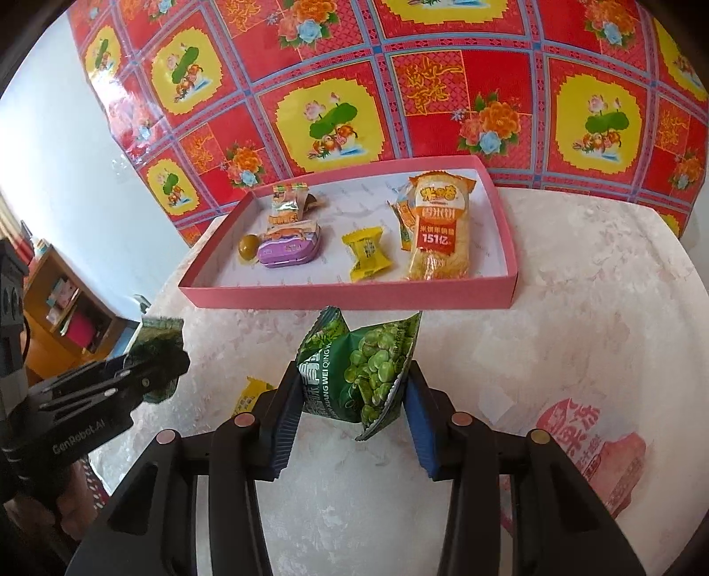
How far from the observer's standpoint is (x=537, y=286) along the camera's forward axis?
0.166 m

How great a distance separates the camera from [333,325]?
0.119 meters

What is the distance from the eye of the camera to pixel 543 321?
0.488 feet

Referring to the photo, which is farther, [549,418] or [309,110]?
[309,110]

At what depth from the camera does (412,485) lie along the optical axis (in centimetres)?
11.4

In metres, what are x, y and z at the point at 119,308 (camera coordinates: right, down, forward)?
(-1.284, 0.059, 1.085)

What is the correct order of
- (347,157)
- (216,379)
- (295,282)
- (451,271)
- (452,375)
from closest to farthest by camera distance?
(452,375) → (451,271) → (216,379) → (295,282) → (347,157)

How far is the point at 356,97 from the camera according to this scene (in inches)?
8.70

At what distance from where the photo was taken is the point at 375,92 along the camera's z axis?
0.213 metres

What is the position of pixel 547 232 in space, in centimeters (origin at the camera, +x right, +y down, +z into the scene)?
(17.0, -5.7, 19.3)

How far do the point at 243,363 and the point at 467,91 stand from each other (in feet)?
1.024

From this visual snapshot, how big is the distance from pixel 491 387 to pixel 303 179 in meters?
0.297

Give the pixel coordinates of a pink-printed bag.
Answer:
(594, 447)

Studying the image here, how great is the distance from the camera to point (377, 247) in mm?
209

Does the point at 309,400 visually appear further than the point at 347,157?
No

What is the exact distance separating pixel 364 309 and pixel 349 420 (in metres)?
0.098

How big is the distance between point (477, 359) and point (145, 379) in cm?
19.5

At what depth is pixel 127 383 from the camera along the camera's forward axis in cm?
10.5
